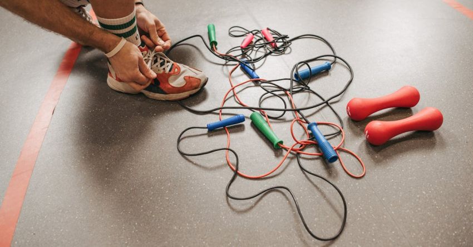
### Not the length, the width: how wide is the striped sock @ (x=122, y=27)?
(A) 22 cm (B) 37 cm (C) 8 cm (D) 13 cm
C

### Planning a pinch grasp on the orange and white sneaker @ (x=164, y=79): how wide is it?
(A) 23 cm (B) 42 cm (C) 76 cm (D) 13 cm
D

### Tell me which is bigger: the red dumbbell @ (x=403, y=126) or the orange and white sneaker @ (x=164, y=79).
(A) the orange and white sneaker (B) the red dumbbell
A

